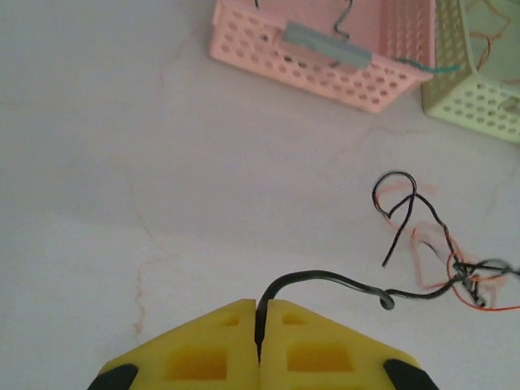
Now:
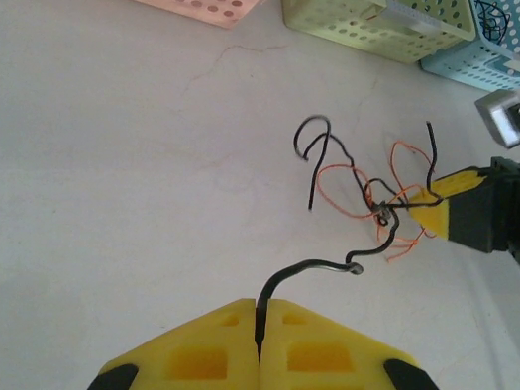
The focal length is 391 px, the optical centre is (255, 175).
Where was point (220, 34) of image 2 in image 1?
[366, 117]
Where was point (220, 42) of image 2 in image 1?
[365, 123]
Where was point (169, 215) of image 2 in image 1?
[311, 258]
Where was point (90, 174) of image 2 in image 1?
[255, 215]
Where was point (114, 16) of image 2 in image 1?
[285, 100]
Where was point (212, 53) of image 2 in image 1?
[358, 132]
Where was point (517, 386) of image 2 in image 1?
out of view
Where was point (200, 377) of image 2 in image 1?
on the gripper
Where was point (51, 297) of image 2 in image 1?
[216, 304]
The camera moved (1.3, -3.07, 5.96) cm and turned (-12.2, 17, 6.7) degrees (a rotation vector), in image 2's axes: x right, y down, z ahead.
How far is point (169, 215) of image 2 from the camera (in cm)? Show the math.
In image 1: (311, 258)
Lens distortion: small
Without the rotation = (311, 258) rotated by (12.2, -17, -6.7) degrees = (198, 173)
Shift in y = 173 - 215 = -42 px
Pixels from centre = 173 - 175 = -2 px
Depth = (focal length * move down - pixels from centre * move ahead) / shift = (391 * (-3.07) - (-2) * 5.96) / (-42) = (-1200.37 - (-11.92)) / (-42) = -1188.45 / (-42) = 28.3 cm
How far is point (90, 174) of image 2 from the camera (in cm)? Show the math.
In image 1: (255, 215)
Lens distortion: small
Without the rotation = (255, 215) rotated by (12.2, -17, -6.7) degrees = (135, 138)
Shift in x = 135 - 90 = 45 px
Pixels from centre = 135 - 255 = -120 px
Depth = (focal length * move right - pixels from centre * move ahead) / shift = (391 * 1.3 - (-120) * 5.96) / 45 = (508.3 - (-715.2)) / 45 = 1223.5 / 45 = 27.2 cm
